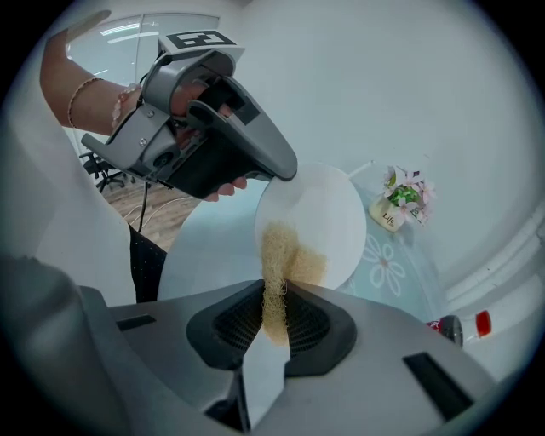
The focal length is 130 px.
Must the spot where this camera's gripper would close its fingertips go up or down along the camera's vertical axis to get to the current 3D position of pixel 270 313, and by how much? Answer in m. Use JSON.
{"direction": "down", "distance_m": 0.029}

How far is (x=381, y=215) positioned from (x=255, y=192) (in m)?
0.37

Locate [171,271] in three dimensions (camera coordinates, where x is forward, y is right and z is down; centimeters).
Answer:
(14.9, -14.5, 7.8)

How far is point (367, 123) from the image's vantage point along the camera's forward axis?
1.661 ft

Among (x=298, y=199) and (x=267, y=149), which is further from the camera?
(x=298, y=199)

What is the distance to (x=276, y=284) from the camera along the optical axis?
99 millimetres

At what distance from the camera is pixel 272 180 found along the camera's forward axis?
0.397 feet

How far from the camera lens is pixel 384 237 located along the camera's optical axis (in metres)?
0.30

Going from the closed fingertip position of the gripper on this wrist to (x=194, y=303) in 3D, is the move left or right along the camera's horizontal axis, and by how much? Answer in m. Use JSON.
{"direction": "left", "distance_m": 0.039}

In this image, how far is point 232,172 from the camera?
0.12 m

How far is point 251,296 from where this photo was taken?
0.08m

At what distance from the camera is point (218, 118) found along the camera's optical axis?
75 millimetres

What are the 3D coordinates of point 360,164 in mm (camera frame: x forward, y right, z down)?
(623, 501, -299)

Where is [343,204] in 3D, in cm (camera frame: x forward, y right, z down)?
(14.3, 8.5, -1.5)

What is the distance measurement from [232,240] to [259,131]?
6.68 inches

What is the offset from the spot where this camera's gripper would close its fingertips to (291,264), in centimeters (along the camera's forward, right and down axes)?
(1.0, 2.5, -0.8)

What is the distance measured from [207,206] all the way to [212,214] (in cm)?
2.6

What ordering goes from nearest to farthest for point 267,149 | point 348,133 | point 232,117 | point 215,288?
point 232,117 < point 267,149 < point 215,288 < point 348,133

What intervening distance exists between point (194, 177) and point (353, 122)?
857 millimetres

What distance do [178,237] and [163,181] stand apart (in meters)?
0.12

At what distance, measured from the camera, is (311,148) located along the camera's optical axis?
2.751ft

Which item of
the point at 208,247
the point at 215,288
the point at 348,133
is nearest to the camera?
the point at 215,288

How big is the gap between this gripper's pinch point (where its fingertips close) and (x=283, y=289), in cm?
1.9

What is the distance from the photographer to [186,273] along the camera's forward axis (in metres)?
0.15

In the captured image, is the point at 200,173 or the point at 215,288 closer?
the point at 200,173

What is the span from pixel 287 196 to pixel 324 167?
0.194 feet

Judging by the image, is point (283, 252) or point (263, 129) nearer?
point (263, 129)
